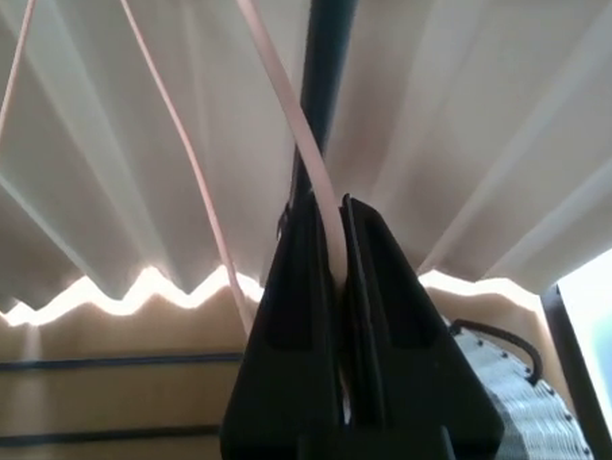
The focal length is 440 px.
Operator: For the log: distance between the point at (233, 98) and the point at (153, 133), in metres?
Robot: 0.13
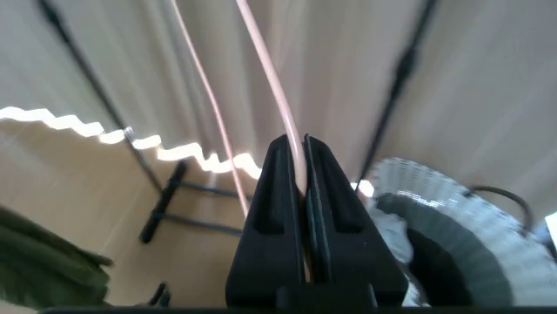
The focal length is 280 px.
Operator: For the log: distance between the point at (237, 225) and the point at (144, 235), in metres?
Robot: 0.36
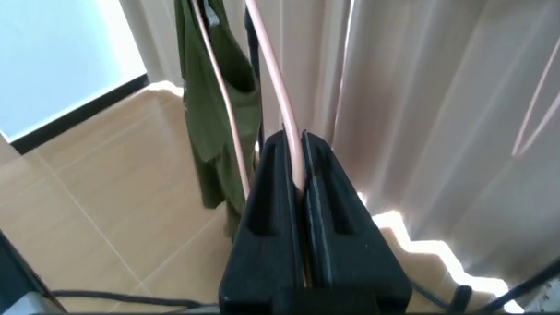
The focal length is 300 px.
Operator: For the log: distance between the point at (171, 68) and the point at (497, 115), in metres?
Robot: 1.34
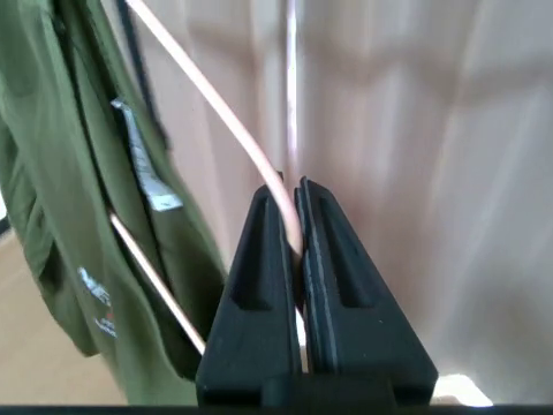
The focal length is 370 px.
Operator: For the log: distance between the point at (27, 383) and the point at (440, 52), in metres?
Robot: 1.37
